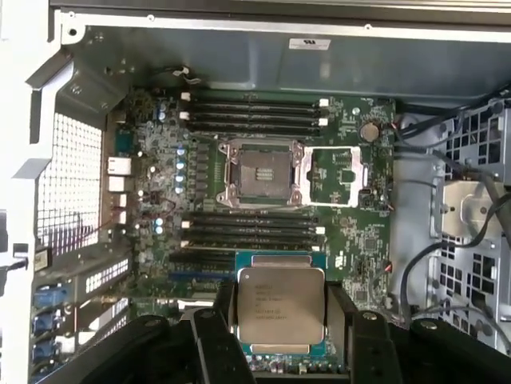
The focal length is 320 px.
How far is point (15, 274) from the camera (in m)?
0.199
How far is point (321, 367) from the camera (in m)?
0.352
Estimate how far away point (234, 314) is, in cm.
14.8
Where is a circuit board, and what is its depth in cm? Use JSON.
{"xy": [215, 198], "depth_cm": 35.0}
